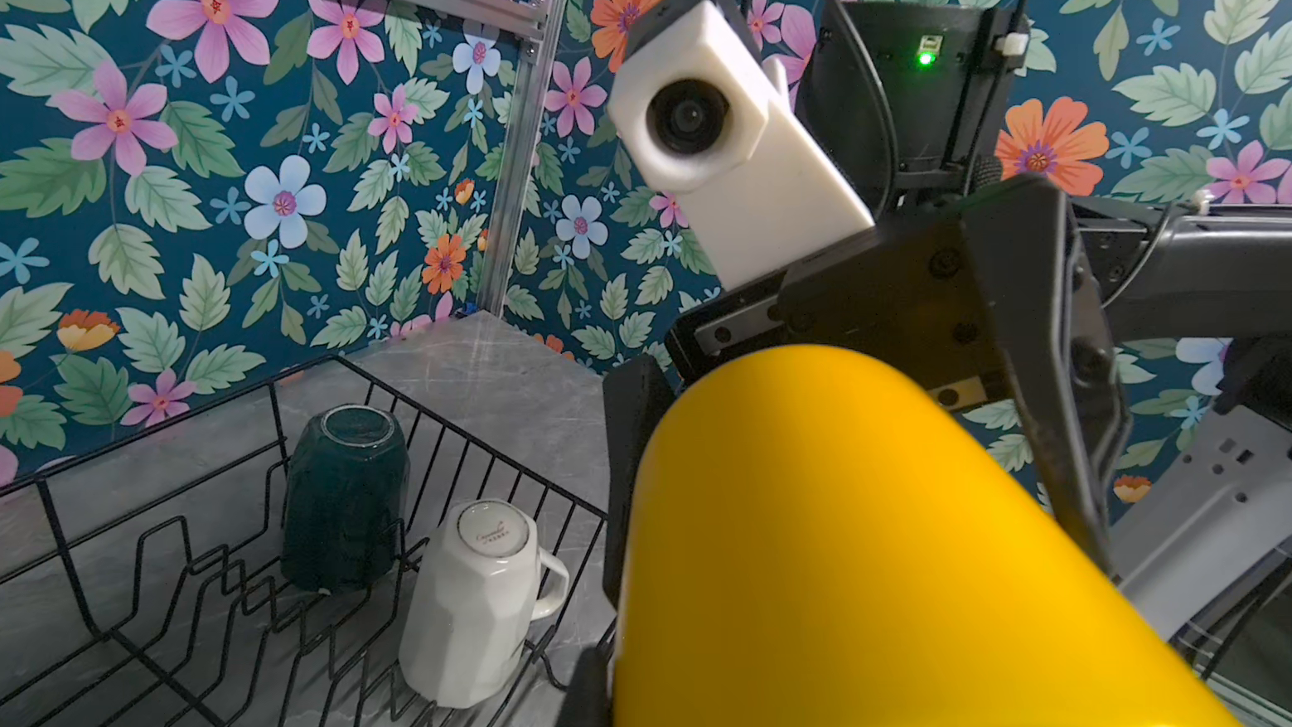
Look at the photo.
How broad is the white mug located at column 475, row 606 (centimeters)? 8.5
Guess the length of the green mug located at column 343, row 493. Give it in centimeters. 13.1
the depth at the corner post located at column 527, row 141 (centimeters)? 82.6
